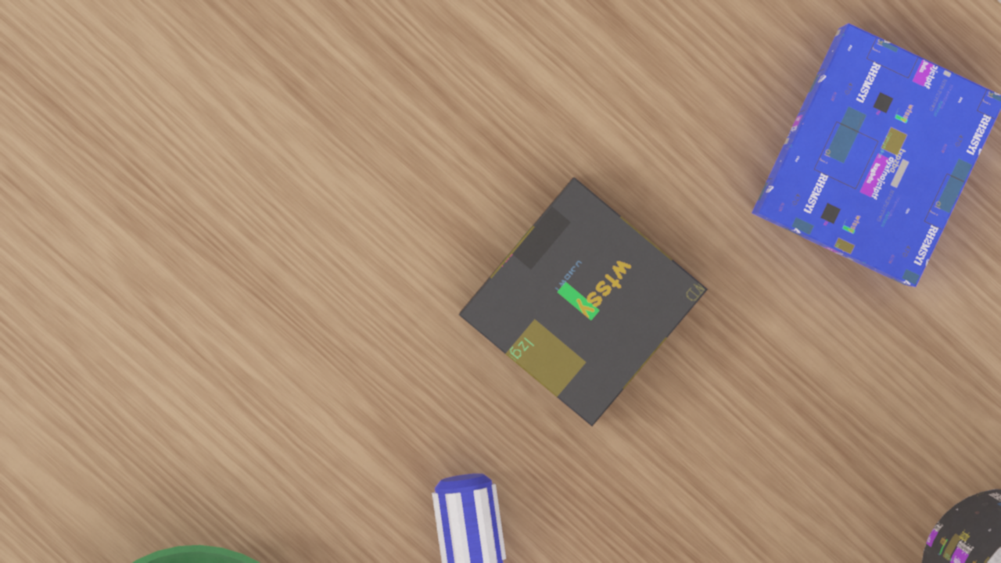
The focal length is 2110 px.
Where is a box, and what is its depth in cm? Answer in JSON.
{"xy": [878, 155], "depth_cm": 92.0}
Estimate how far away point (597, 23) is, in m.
0.946
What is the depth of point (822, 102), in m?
0.919
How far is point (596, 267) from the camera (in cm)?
92.4
